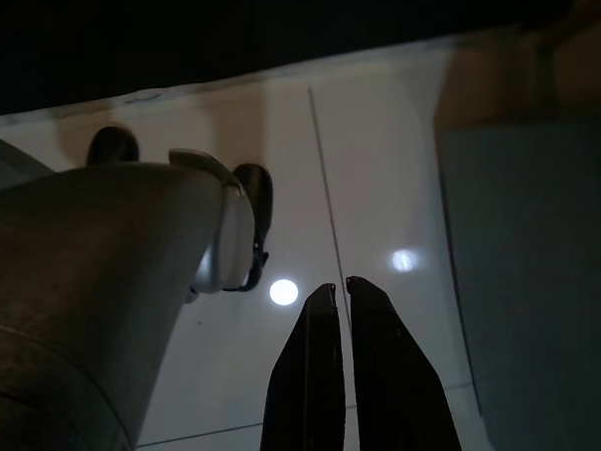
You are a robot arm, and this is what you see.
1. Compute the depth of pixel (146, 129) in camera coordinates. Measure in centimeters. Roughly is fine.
Around 60 cm
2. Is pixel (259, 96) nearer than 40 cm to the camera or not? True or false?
False
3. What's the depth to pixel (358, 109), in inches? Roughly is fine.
Around 24 in
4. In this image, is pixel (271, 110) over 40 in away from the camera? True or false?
False
